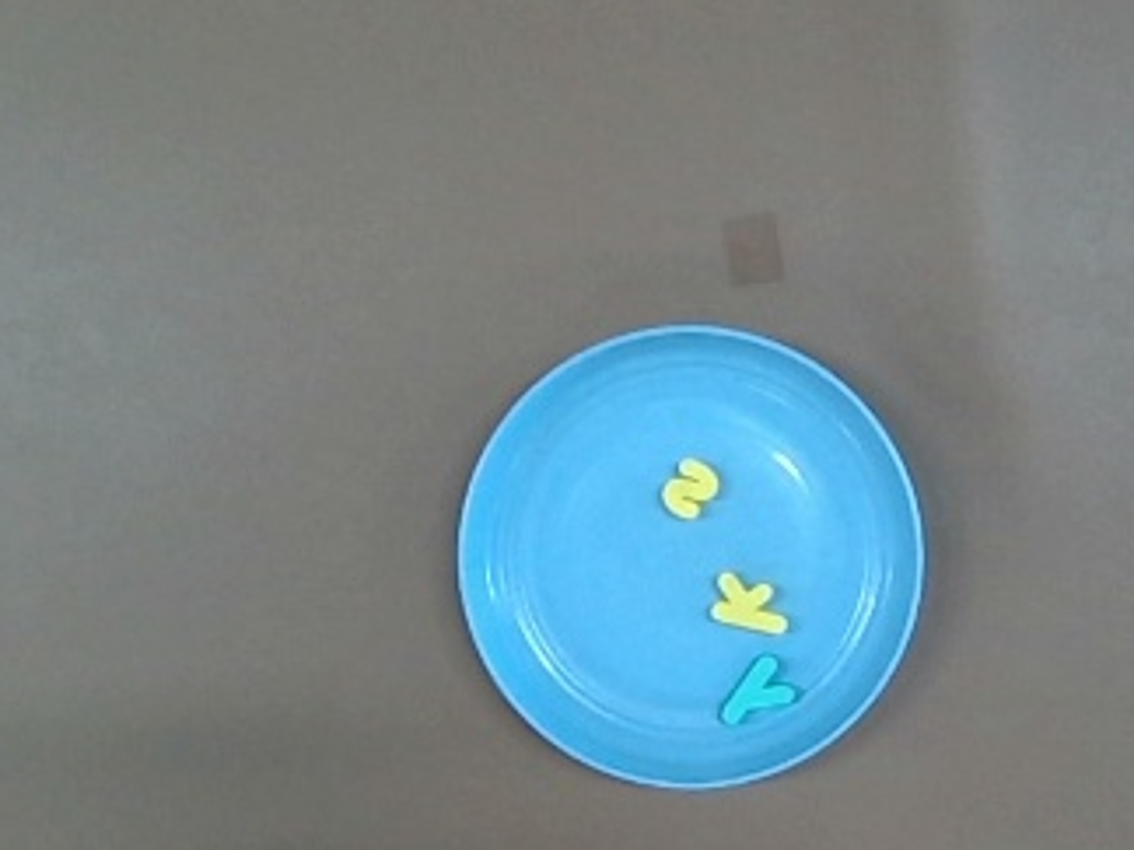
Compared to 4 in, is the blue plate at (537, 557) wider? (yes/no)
yes
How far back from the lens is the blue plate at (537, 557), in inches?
From the viewpoint of this photo, the blue plate at (537, 557) is 23.4 in away.
